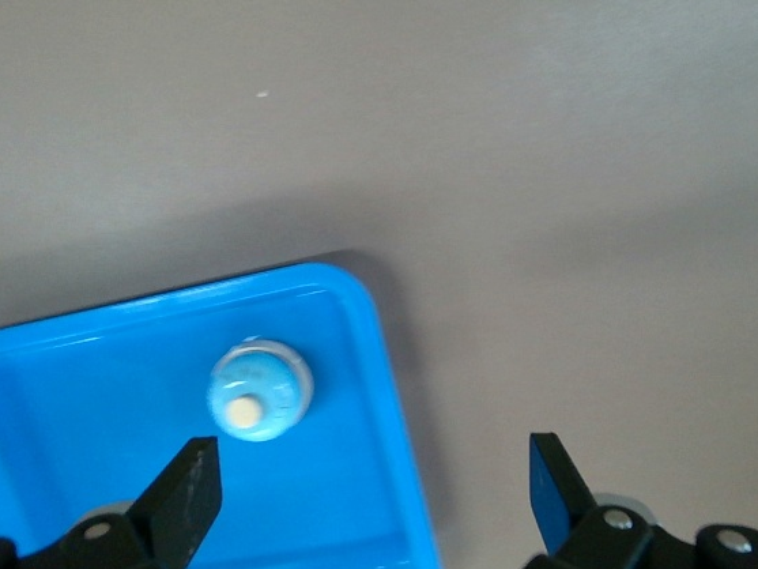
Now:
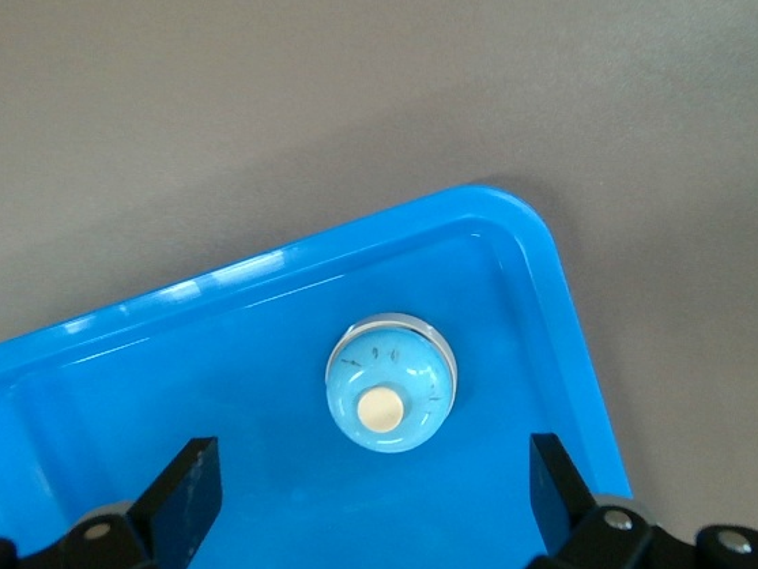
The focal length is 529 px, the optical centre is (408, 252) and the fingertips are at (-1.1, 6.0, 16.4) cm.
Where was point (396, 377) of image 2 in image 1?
[258, 390]
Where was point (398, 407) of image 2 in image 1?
[258, 412]
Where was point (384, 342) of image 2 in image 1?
[253, 364]
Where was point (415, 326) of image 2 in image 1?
[281, 352]
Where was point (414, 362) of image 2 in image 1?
[272, 381]
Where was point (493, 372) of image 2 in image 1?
[337, 388]
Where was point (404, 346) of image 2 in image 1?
[267, 368]
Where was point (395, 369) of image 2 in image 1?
[258, 385]
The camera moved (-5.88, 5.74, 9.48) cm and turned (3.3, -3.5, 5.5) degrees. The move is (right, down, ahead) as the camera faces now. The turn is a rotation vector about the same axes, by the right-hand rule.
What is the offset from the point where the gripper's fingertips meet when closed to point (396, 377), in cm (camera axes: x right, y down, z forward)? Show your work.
Same point in image 1: (258, 390)
Lens distortion: small
With the camera's turn undone = (258, 390) rotated by (-3.3, 3.5, -5.5) degrees = (305, 433)
Parallax in x = 305 - 396 = -91 px
Pixels from centre = 305 - 408 = -103 px
Depth = (focal length * move right - pixels from centre * move ahead) / parallax = (529 * (-5.88) - (-103) * 9.48) / (-91) = (-3110.52 - (-976.44)) / (-91) = -2134.08 / (-91) = 23.5 cm
Right of the camera = (x - centre x) * depth / focal length = (396 - 408) * 23.5 / 529 = -0.5 cm
Down from the camera = (y - centre y) * depth / focal length = (377 - 252) * 23.5 / 529 = 5.6 cm
Offset = (right, down, depth) - fingertips = (-0.5, 5.6, 23.5) - (-1.1, 6.0, 16.4) = (0.6, -0.4, 7.1) cm
Would closing now pinch that exact spot? no
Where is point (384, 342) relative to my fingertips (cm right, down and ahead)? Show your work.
Same point in image 1: (253, 364)
Lens distortion: small
With the camera's turn undone = (253, 364) rotated by (-3.3, 3.5, -5.5) degrees = (298, 407)
Parallax in x = 298 - 384 = -86 px
Pixels from centre = 298 - 408 = -110 px
Depth = (focal length * move right - pixels from centre * move ahead) / parallax = (529 * (-5.88) - (-110) * 9.48) / (-86) = (-3110.52 - (-1042.8)) / (-86) = -2067.72 / (-86) = 24.0 cm
Right of the camera = (x - centre x) * depth / focal length = (384 - 408) * 24.0 / 529 = -1.1 cm
Down from the camera = (y - centre y) * depth / focal length = (342 - 252) * 24.0 / 529 = 4.1 cm
Offset = (right, down, depth) - fingertips = (-1.1, 4.1, 24.0) - (-1.1, 6.0, 16.4) = (0.0, -1.9, 7.6) cm
Would closing now pinch that exact spot? no
